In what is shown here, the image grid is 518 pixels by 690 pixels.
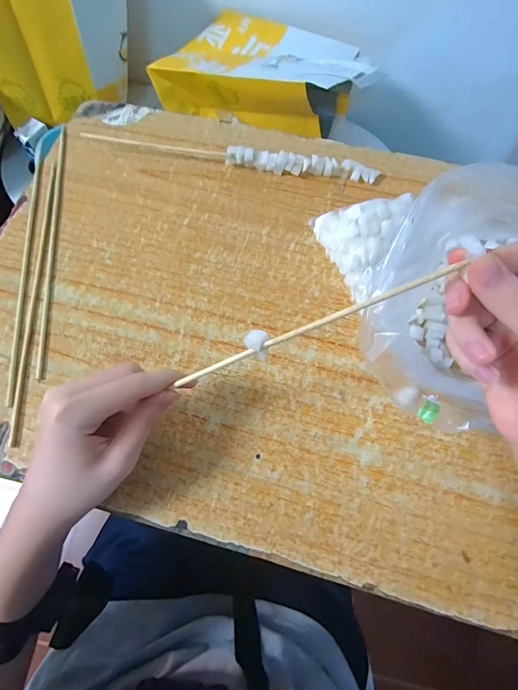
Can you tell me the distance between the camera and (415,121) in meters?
0.92

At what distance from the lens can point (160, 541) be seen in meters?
0.43

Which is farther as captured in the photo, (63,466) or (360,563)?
(360,563)

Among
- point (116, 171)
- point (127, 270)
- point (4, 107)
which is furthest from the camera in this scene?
point (4, 107)

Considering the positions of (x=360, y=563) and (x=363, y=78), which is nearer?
(x=360, y=563)

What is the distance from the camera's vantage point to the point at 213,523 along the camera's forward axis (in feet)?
0.86

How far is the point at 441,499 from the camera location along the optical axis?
0.27 m

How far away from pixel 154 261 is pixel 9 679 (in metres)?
0.36

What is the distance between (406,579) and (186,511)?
0.527 ft

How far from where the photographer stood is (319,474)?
0.894 ft

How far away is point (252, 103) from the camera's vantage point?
0.68 m

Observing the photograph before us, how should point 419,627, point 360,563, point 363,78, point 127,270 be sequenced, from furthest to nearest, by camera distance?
point 419,627
point 363,78
point 127,270
point 360,563

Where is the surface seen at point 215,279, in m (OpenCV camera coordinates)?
(-0.040, -0.060, 0.334)

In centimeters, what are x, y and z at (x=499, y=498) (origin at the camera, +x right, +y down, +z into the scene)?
(17.7, 11.3, 26.6)

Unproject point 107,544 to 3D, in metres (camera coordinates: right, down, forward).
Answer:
(-0.181, 0.238, 0.431)

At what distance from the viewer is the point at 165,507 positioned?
26.5 cm

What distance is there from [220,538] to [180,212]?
0.30m

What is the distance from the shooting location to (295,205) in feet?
1.19

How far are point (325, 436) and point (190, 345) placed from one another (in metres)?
0.13

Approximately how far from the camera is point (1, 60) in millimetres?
692

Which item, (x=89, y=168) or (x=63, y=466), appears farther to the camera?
(x=89, y=168)

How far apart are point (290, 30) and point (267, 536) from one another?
96.9 centimetres

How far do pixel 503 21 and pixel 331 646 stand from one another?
1129 millimetres
